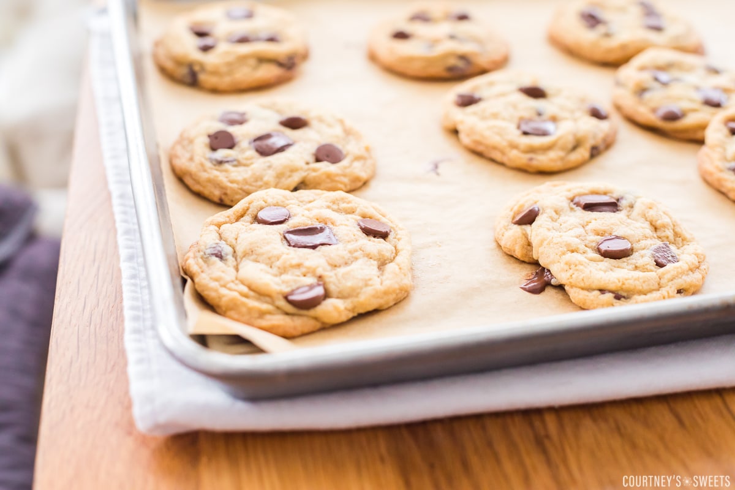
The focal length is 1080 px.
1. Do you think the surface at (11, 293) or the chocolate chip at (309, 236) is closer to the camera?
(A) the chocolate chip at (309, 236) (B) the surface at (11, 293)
(A) the chocolate chip at (309, 236)
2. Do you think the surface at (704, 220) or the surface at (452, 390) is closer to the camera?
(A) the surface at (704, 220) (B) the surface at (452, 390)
(B) the surface at (452, 390)
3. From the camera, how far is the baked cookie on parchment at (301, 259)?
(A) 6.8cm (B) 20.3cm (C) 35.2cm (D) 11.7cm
(C) 35.2cm
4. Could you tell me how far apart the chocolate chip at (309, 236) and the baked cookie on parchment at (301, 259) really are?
1.3cm.
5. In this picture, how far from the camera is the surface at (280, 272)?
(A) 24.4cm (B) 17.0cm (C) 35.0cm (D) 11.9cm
(C) 35.0cm
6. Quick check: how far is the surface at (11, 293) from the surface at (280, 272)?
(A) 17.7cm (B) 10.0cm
(A) 17.7cm
